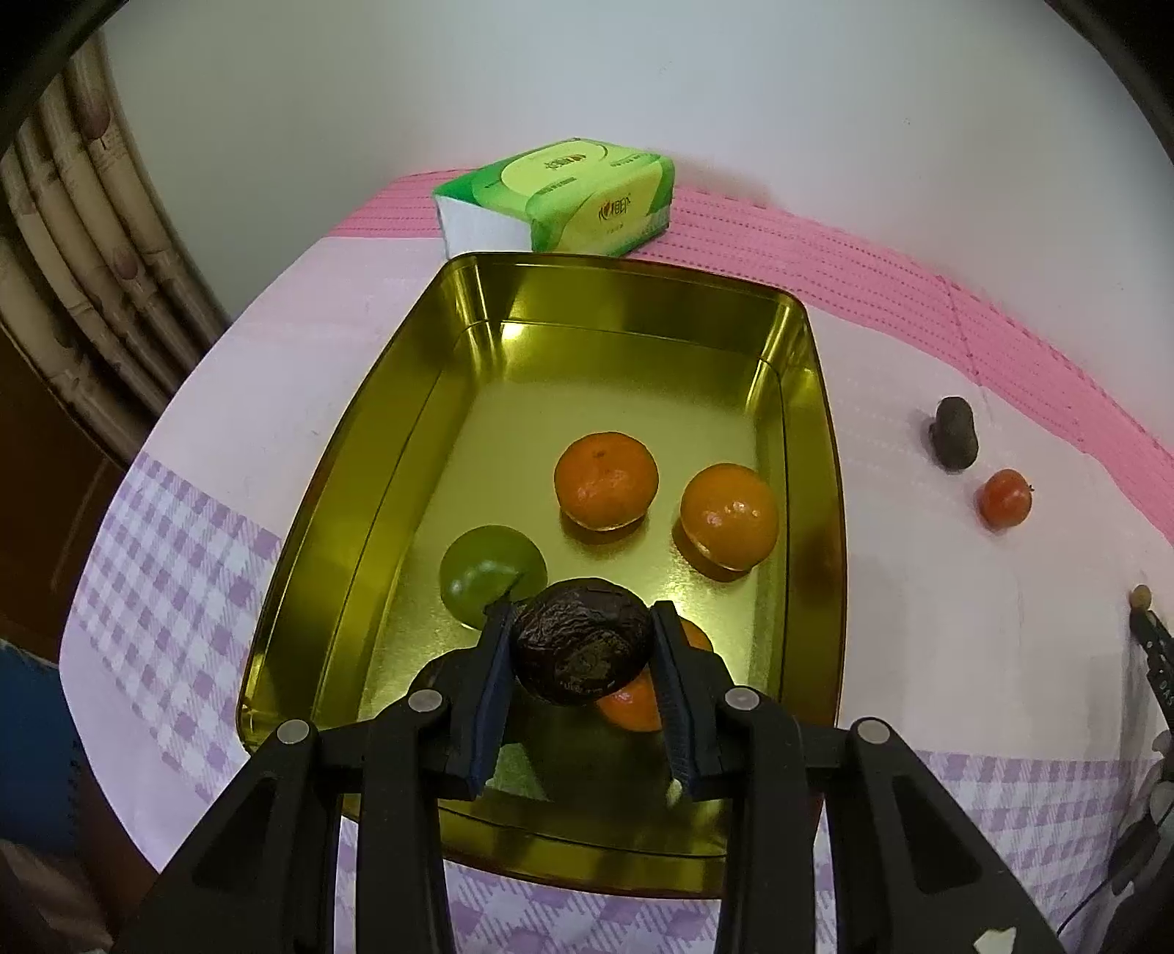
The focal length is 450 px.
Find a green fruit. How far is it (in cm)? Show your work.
Pixel: (486, 561)
Edge pixels: (442, 599), (533, 543)
Size in the image = √((533 - 442)² + (599 - 543)²) = 107 px
Actual size ≈ 3.6 cm
Distance = focal length · actual size / size in the image = 450 · 3.6 / 107 = 15.1 cm
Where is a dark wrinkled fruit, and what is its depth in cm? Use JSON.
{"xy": [580, 641], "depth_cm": 10.1}
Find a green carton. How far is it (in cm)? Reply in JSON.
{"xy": [588, 197], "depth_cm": 21.4}
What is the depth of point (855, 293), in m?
0.26
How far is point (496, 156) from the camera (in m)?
0.36
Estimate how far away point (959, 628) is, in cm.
15.3
